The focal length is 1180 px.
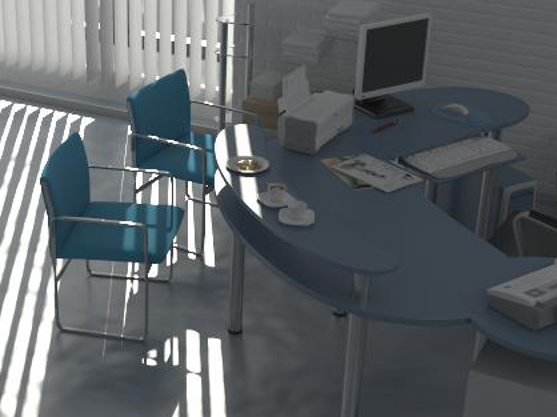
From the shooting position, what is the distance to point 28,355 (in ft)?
15.6

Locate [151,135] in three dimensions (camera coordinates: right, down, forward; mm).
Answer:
(-611, -352, 5644)

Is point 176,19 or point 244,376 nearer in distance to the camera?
point 244,376

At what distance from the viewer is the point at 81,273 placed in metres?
5.39

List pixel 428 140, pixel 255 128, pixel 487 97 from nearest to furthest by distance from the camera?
pixel 255 128 → pixel 428 140 → pixel 487 97

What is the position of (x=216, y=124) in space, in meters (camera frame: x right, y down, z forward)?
(-0.37, -0.50, 7.10)

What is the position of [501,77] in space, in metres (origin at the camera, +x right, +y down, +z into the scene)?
(1.13, -0.66, 6.18)

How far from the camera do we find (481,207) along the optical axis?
5448 millimetres

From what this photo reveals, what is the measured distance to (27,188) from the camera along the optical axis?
6177mm

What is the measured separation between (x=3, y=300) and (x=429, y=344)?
6.07 ft

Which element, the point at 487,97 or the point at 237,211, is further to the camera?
the point at 487,97

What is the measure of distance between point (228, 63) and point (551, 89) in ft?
6.03

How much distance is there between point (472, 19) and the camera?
20.1ft

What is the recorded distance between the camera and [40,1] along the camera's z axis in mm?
7244

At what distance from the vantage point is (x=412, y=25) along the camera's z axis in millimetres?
5164

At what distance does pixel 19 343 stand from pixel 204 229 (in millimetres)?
1116

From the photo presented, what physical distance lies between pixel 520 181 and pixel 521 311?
74.3 inches

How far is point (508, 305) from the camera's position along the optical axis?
12.3 feet

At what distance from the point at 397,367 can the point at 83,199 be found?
1511mm

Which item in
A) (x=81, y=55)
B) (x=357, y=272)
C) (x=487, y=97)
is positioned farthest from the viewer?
(x=81, y=55)

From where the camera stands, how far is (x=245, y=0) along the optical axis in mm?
6543

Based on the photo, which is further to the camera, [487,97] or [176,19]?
[176,19]

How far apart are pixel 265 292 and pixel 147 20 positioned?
7.47 ft
